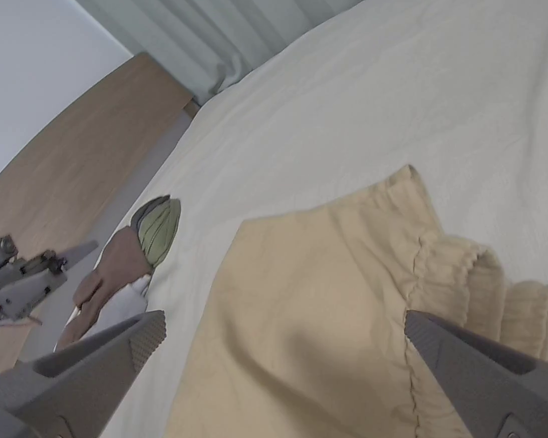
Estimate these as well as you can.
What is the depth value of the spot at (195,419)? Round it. 17 centimetres
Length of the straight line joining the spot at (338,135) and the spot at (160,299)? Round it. 37 centimetres
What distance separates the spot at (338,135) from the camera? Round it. 32 centimetres
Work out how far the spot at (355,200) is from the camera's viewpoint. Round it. 21 centimetres
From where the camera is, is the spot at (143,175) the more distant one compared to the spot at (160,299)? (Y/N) Y
